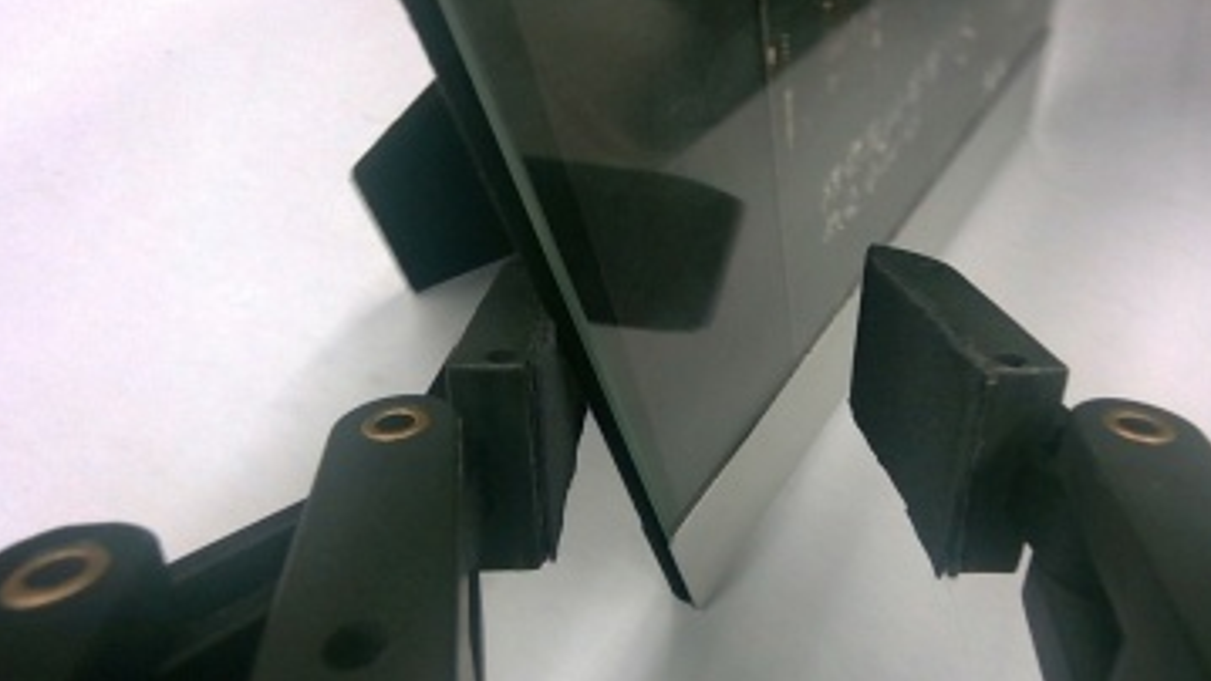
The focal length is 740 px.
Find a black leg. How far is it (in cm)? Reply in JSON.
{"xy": [433, 187], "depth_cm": 16.2}
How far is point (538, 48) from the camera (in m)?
0.064
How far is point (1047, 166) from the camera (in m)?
0.195
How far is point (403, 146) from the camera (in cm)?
15.7
